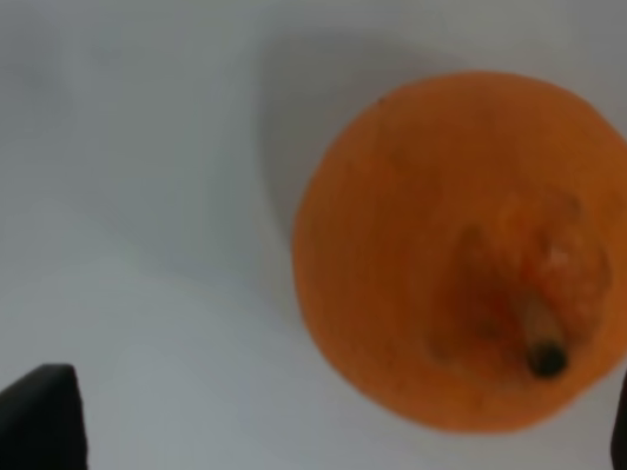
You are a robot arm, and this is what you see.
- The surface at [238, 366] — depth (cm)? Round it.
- 18 cm, roughly.
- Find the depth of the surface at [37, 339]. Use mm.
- About 190 mm from the camera.
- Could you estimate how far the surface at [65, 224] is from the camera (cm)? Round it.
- 19 cm.
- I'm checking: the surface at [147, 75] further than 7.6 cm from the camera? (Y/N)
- Y
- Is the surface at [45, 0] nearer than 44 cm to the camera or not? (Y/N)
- Y
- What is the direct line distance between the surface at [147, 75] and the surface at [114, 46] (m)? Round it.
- I'd say 0.01 m.
